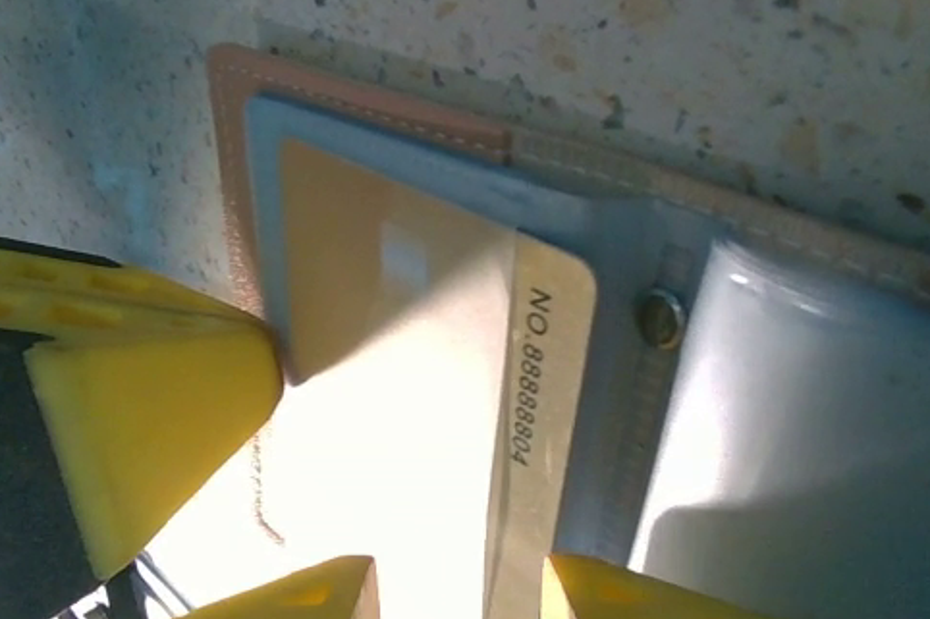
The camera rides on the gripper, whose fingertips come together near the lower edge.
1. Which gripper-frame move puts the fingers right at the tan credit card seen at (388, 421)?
Left: 10 mm; up: 12 mm; forward: 20 mm
